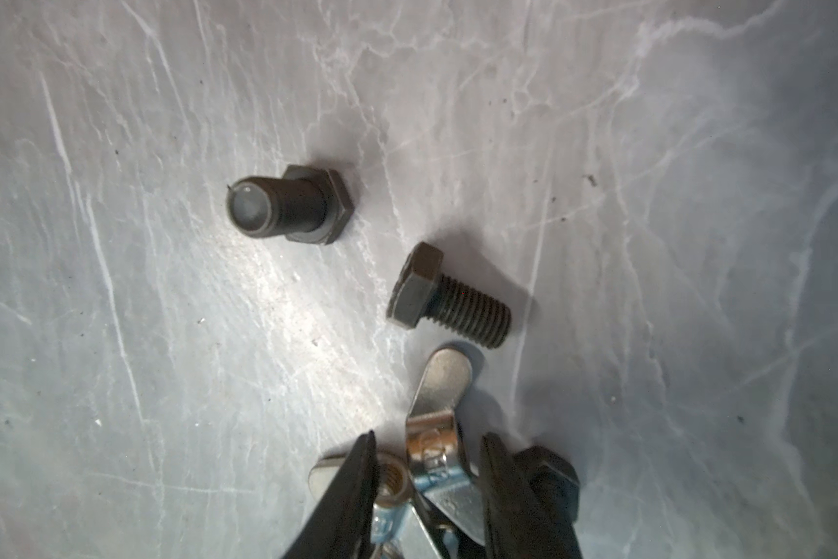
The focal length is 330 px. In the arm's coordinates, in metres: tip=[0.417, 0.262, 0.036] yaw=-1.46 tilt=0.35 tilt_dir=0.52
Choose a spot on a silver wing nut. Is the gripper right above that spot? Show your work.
Silver wing nut: at (434, 461)
Where the gripper would land: (426, 441)
Offset right in the image ≈ 0.002 m
Offset up in the image ≈ -0.005 m
Image right, in the arm's axes = (cos(yaw), sin(yaw)) = (cos(-1.46), sin(-1.46)) = (0.111, -0.994)
Image up, in the arm's axes = (-sin(yaw), cos(yaw)) = (0.994, 0.111)
Move = offset right × image right + offset up × image up = 0.002 × (0.111, -0.994) + (-0.005) × (0.994, 0.111) = (-0.005, -0.003) m
New position = tip + move = (0.417, 0.262) + (-0.005, -0.003) = (0.412, 0.259) m
Distance to move = √((-0.005)² + (-0.003)²) = 0.006 m
Lined up (within 0.02 m)? 0.006 < 0.02, so yes
